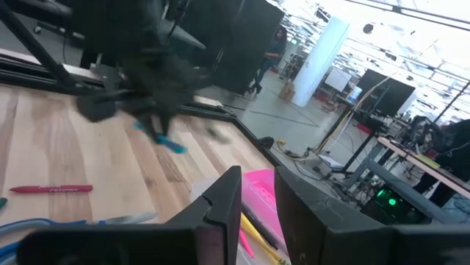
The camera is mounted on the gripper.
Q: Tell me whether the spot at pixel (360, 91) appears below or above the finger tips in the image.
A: Above.
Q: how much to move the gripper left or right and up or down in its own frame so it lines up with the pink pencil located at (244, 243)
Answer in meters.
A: Right by 0.002 meters, down by 0.242 meters.
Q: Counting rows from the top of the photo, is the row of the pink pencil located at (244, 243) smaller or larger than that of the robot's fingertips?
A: Larger.
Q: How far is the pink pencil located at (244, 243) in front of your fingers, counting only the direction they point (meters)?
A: 0.200 meters.
